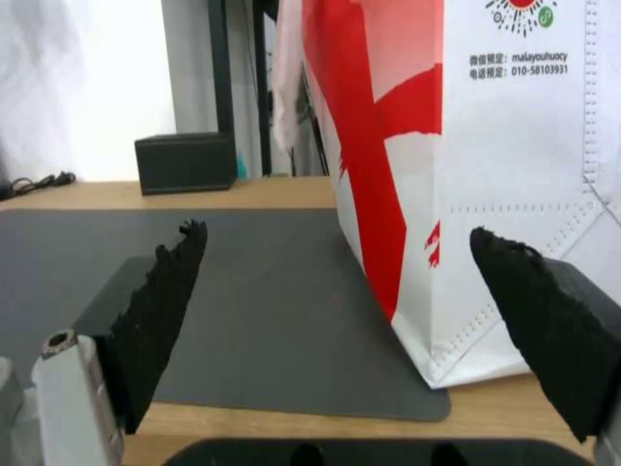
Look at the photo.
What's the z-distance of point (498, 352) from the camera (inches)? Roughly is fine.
8 inches.

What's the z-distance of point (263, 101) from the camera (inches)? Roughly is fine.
58 inches.

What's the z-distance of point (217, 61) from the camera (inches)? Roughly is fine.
36 inches.

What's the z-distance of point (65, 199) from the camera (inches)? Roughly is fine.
29 inches.

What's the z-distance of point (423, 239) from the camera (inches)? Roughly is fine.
8 inches.

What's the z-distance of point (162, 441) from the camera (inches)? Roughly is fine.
8 inches.

